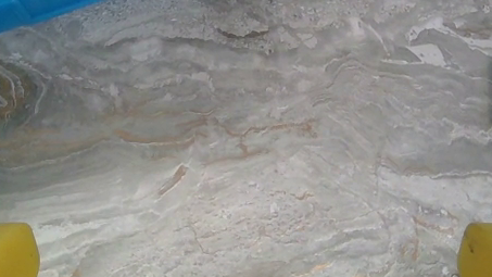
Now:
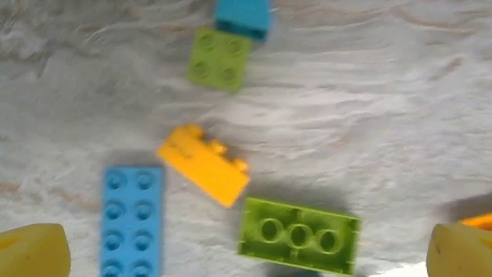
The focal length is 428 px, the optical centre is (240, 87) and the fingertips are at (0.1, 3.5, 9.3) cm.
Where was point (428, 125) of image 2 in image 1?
[161, 239]
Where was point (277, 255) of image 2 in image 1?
out of view
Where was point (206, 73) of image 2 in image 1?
out of view
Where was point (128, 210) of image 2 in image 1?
out of view
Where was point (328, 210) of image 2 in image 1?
out of view
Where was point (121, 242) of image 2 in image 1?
out of view
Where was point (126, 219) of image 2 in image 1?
out of view
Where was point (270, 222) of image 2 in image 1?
out of view
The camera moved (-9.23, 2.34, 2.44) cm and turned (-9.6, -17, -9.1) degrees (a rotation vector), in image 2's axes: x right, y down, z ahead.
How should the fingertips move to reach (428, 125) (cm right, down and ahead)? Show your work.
Same point in image 1: (161, 239)
Lens distortion: small
Corrected for the turn = (161, 239) rotated by (9.6, 17, 9.1) degrees = (273, 157)
Disparity in x = 273 - 428 = -155 px
Pixels from centre = 273 - 240 = 33 px
Depth = (focal length * move right - pixels from centre * move ahead) / disparity = (428 * (-9.23) - 33 * 2.44) / (-155) = (-3950.44 - 80.52) / (-155) = -4030.96 / (-155) = 26.0 cm
Right of the camera = (x - centre x) * depth / focal length = (428 - 240) * 26.0 / 428 = 11.4 cm
Down from the camera = (y - centre y) * depth / focal length = (125 - 87) * 26.0 / 428 = 2.3 cm
Offset = (right, down, depth) - fingertips = (11.4, 2.3, 26.0) - (0.1, 3.5, 9.3) = (11.3, -1.2, 16.7) cm
Would closing now pinch that exact spot? no
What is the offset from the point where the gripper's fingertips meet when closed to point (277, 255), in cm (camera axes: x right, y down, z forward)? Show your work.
Same point in image 1: out of view, so can't triangulate
Depth ≈ 23.1 cm
Right of the camera = (x - centre x) * depth / focal length = (277 - 240) * 23.1 / 428 = 2.0 cm
Down from the camera = (y - centre y) * depth / focal length = (255 - 87) * 23.1 / 428 = 9.1 cm
Offset = (right, down, depth) - fingertips = (2.0, 9.1, 23.1) - (0.1, 3.5, 9.3) = (1.9, 5.6, 13.8) cm
Would closing now pinch that exact spot? no
